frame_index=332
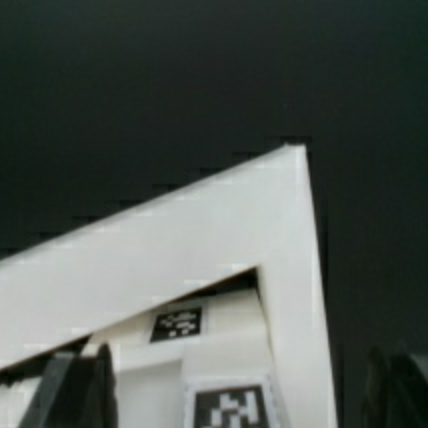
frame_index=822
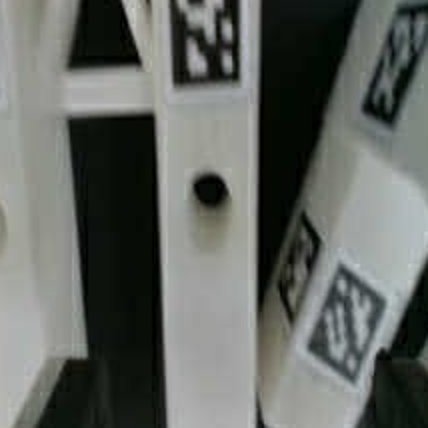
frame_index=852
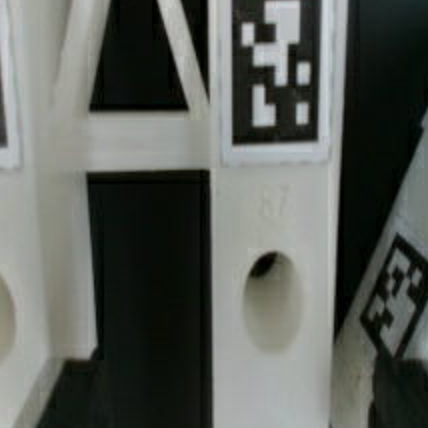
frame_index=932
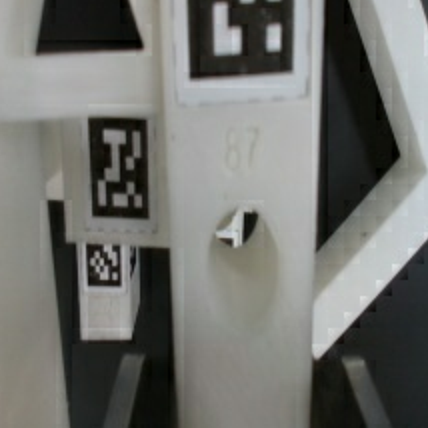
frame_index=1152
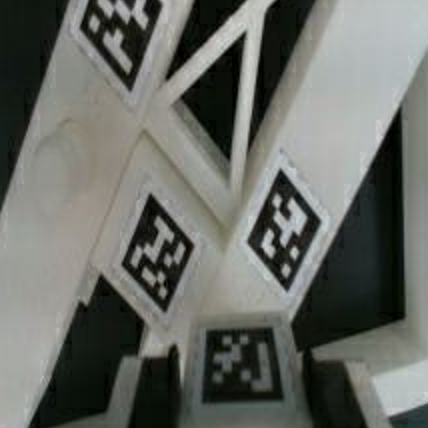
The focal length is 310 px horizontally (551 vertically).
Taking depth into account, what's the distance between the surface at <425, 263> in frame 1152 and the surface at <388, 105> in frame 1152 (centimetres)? 12.3 centimetres
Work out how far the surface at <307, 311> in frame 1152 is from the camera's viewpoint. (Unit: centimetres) 23.0 centimetres
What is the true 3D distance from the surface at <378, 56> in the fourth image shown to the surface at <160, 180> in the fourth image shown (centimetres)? 14.2 centimetres
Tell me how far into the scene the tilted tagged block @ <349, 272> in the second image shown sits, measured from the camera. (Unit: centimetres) 10.0 centimetres
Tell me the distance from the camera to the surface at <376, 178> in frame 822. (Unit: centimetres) 9.5 centimetres
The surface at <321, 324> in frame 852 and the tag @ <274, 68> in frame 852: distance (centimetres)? 3.7 centimetres
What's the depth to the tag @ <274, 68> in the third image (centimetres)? 7.0 centimetres
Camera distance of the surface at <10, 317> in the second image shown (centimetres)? 10.4 centimetres
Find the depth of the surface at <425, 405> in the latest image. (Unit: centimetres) 24.9 centimetres
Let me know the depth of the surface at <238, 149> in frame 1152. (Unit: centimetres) 12.4 centimetres
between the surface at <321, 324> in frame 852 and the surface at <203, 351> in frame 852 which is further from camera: the surface at <203, 351> in frame 852
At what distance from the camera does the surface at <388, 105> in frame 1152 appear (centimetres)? 11.2 centimetres
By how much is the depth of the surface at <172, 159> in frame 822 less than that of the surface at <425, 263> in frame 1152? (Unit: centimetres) 10.7 centimetres
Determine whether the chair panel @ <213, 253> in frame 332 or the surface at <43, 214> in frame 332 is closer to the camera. the chair panel @ <213, 253> in frame 332
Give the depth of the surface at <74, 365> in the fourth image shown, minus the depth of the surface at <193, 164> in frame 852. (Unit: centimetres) 15.2 centimetres
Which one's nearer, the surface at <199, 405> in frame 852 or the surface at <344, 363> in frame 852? the surface at <344, 363> in frame 852
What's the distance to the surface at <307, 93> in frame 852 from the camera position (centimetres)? 7.1 centimetres
